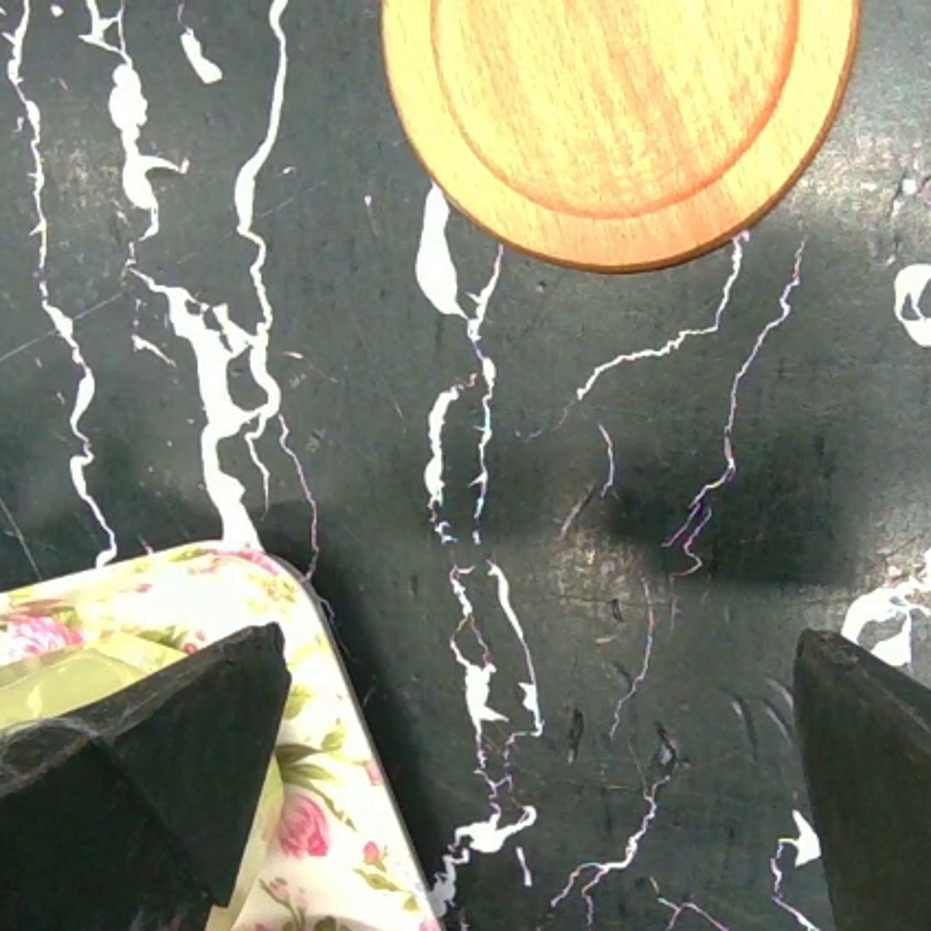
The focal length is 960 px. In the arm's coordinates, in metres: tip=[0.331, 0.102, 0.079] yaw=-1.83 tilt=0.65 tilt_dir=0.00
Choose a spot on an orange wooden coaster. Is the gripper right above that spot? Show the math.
Orange wooden coaster: at (615, 119)
Where the gripper would land: (600, 542)
Gap right in the image ≈ 0.004 m
Gap up in the image ≈ 0.087 m
Image right, in the arm's axes = (cos(yaw), sin(yaw)) = (cos(-1.83), sin(-1.83)) = (-0.256, -0.967)
Image up, in the arm's axes = (-sin(yaw), cos(yaw)) = (0.967, -0.256)
Move = gap right × image right + gap up × image up = 0.004 × (-0.256, -0.967) + 0.087 × (0.967, -0.256) = (0.083, -0.026) m
Goal = tip + move = (0.331, 0.102) + (0.083, -0.026) = (0.414, 0.076) m
Length of the move = √(0.083² + (-0.026)²) = 0.087 m
Lined up (within 0.02 m)? 0.087 ≥ 0.02, so no
